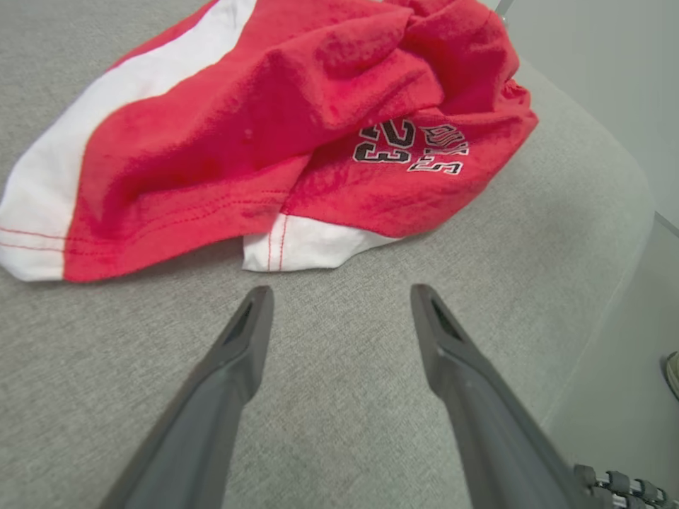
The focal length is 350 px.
Prompt: Which is at a greater distance from the camera, pixel (17, 96) or pixel (256, 414)?
Response: pixel (17, 96)

Prompt: Say how far the shorts at (267, 120) is from pixel (488, 95).
Response: about 4.6 inches

Prompt: Give me the range from the camera to the shorts at (267, 120).
Response: about 5.7 inches

